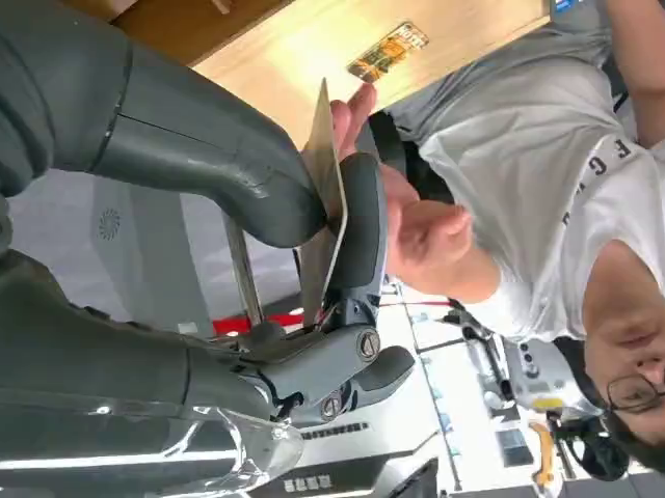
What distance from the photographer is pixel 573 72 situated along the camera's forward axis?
734mm

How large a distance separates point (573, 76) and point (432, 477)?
310.9 centimetres

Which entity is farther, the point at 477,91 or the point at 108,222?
the point at 108,222

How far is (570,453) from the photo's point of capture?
1.723 meters

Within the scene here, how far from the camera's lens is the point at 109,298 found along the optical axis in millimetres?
3396

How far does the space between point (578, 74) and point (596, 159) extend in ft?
0.530

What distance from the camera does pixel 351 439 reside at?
5081mm

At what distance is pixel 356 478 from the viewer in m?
4.868

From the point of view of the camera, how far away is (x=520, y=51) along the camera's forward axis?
75.0 cm

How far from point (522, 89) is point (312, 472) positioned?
5.272 m

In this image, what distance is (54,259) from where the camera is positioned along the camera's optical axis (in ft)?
8.775

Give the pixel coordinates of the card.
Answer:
(330,205)

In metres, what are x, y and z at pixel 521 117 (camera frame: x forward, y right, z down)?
(0.729, 0.303, -0.211)

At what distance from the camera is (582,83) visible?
0.732 meters

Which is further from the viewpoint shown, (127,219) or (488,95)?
(127,219)

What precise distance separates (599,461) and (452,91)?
1.570 meters

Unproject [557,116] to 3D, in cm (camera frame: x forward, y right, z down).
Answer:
(71.5, 35.4, -20.9)
